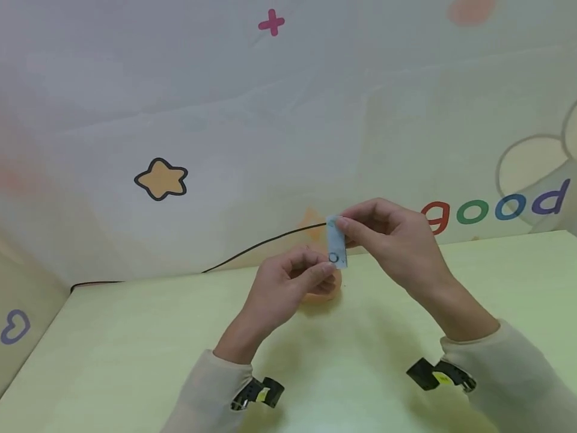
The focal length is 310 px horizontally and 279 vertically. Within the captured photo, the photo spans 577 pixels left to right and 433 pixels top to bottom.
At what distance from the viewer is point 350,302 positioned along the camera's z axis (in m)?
0.535

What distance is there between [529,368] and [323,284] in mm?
199

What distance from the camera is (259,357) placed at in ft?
1.512

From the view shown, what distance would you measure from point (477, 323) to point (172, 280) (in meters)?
0.539

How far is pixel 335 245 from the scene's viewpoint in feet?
1.213

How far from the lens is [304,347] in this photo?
1.528ft

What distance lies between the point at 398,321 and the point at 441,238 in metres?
0.235

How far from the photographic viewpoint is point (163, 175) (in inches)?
19.59

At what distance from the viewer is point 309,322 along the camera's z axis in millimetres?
507

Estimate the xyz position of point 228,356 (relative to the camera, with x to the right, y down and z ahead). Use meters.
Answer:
(-0.062, 0.162, 0.316)

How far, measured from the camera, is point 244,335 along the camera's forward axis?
32.1 centimetres

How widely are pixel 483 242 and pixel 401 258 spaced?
427mm

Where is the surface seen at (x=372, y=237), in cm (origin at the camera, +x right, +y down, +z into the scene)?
(8.7, 2.4, 33.0)

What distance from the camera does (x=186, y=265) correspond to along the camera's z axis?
0.632m

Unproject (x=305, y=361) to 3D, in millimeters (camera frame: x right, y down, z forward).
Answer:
(24, 231, 446)

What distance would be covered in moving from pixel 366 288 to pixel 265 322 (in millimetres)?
289

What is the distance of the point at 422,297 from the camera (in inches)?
12.04
